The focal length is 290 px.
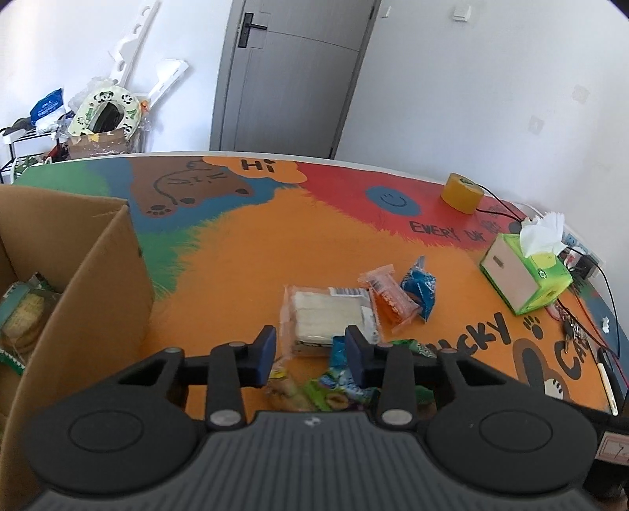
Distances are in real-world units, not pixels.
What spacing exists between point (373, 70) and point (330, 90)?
0.32 meters

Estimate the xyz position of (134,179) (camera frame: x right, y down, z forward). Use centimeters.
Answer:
(-23.3, -11.2, 32.3)

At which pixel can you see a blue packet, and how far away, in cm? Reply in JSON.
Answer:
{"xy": [420, 289], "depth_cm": 24.2}

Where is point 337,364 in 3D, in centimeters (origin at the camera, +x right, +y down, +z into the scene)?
(1.6, 6.1, 17.2)

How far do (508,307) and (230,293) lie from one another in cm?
31.5

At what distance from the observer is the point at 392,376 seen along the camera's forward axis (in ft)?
0.27

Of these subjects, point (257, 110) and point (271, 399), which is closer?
point (271, 399)

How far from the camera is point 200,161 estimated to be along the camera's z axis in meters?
0.39

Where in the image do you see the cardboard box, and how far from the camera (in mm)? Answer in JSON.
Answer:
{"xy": [98, 283], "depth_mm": 100}

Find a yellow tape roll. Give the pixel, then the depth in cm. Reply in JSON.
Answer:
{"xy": [462, 192], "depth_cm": 46.4}

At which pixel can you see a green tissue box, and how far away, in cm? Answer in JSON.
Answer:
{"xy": [526, 275], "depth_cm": 27.0}

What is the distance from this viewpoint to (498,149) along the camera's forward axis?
0.74 metres

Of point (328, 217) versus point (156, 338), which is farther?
point (328, 217)

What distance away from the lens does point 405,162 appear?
1.21 m

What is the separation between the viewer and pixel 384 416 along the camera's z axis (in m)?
0.06

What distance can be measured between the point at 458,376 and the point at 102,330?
0.455 feet

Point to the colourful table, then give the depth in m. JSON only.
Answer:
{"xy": [255, 255], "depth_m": 0.266}

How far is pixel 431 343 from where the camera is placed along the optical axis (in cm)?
23.2

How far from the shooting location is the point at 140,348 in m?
0.17

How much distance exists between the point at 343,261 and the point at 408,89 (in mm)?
1231

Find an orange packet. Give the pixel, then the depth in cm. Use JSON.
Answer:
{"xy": [389, 298], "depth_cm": 23.7}

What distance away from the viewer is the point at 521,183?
26.46 inches

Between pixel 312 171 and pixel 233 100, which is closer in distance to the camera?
pixel 312 171
